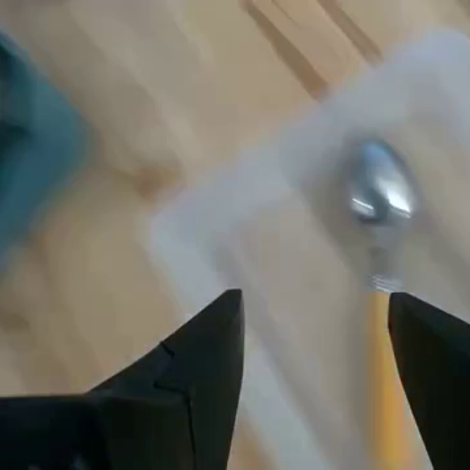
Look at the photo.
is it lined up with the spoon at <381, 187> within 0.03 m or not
No.

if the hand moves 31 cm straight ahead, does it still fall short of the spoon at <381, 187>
No.

